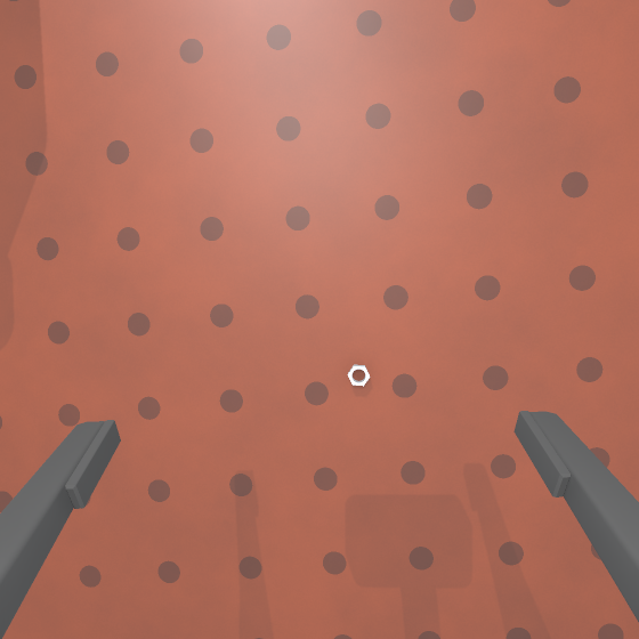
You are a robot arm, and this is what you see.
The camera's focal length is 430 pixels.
The depth of the point at 116,174 is 224 millimetres.
The depth of the nut located at 362,381 is 215 millimetres.
Measured from the camera, the point at 533,75 is 206 millimetres away.
